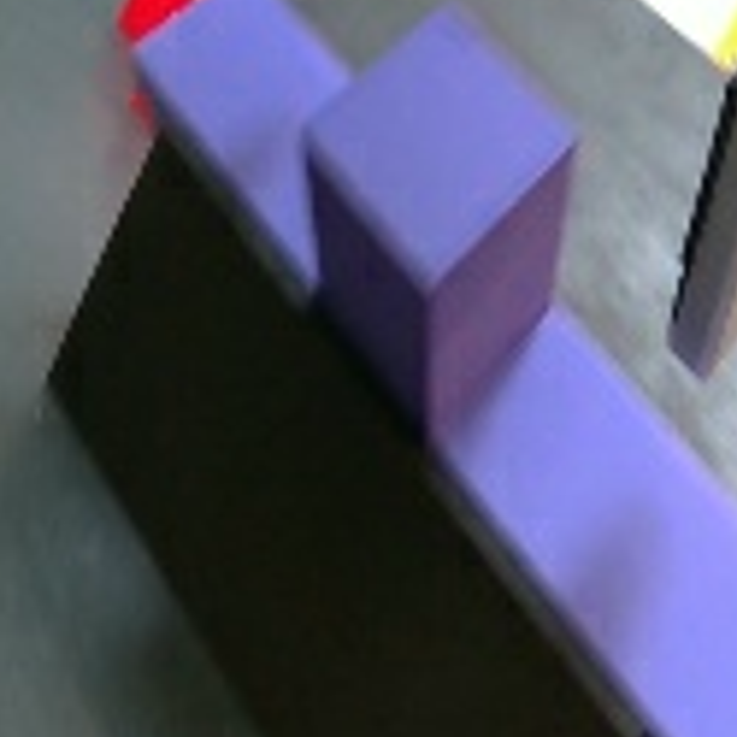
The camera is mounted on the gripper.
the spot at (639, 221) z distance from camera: 42.4 centimeters
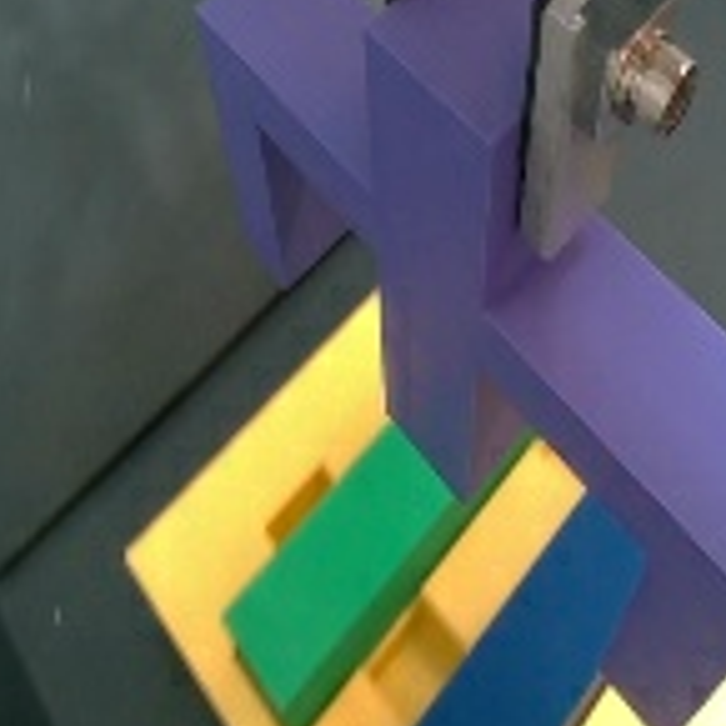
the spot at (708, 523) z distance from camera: 13.1 centimeters
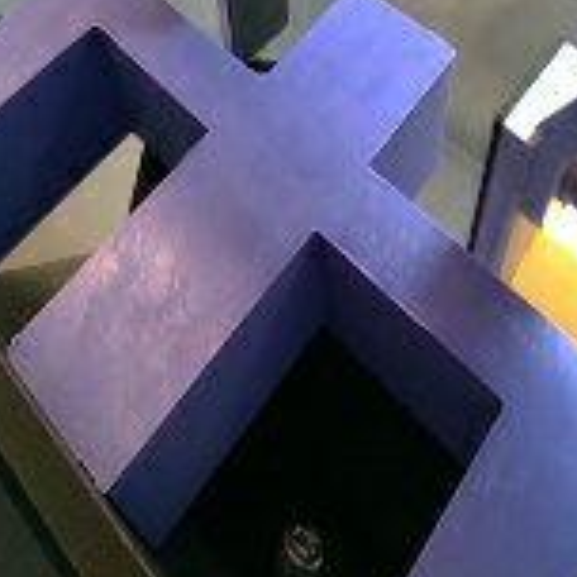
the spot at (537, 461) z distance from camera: 9.5 centimeters
